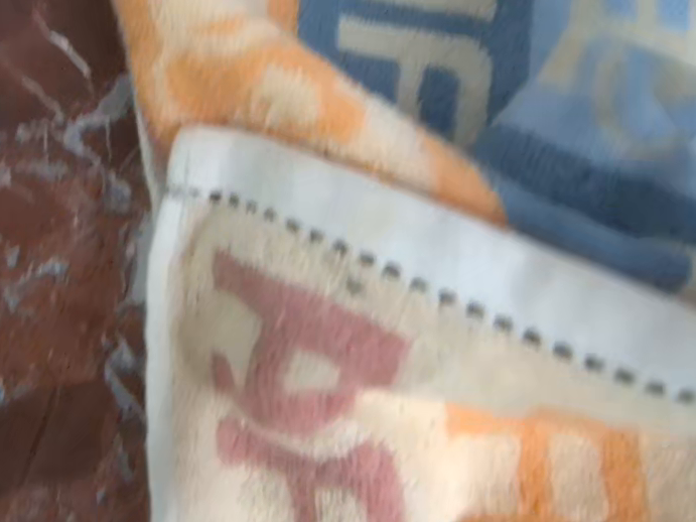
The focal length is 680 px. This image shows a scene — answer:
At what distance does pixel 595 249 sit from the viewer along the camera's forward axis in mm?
147

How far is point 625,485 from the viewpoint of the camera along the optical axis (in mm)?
171

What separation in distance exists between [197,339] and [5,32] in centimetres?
8.4

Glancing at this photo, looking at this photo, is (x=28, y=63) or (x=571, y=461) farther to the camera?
(x=571, y=461)

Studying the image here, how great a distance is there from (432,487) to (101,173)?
98 mm

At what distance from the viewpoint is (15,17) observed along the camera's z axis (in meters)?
0.15

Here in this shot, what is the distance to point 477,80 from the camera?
0.19m

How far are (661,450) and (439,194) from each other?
77mm

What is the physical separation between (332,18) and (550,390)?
0.10 meters

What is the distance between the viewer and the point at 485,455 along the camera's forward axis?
174 mm

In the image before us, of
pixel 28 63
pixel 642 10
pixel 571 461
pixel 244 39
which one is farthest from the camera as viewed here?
pixel 642 10

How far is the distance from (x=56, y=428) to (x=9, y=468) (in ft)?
0.04

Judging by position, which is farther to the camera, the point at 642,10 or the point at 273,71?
the point at 642,10

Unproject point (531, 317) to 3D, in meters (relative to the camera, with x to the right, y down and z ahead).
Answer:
(0.028, 0.008, 0.128)

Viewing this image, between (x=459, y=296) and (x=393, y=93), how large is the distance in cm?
6.8

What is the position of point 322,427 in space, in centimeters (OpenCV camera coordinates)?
(-0.7, 3.1, 14.5)

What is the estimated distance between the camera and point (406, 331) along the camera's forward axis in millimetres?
129

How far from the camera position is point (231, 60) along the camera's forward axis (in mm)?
129

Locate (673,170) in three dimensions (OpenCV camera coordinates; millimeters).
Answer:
(64, -19, 163)

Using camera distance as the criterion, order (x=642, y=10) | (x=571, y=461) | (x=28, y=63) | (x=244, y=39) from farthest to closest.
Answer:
(x=642, y=10)
(x=571, y=461)
(x=28, y=63)
(x=244, y=39)

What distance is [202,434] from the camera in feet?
0.49

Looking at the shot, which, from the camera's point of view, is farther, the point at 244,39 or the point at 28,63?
the point at 28,63

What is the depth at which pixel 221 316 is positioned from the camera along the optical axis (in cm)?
14.1
